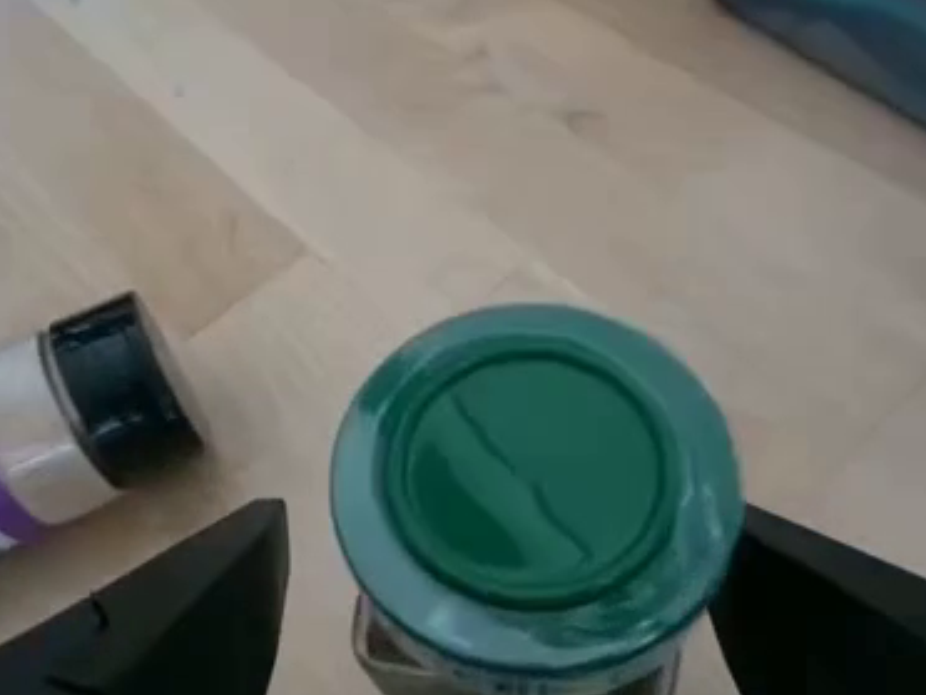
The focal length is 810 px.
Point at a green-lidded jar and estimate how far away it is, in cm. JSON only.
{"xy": [538, 524], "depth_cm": 7.8}
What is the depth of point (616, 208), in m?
0.25
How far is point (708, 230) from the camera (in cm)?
24.0
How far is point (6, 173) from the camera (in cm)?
28.8
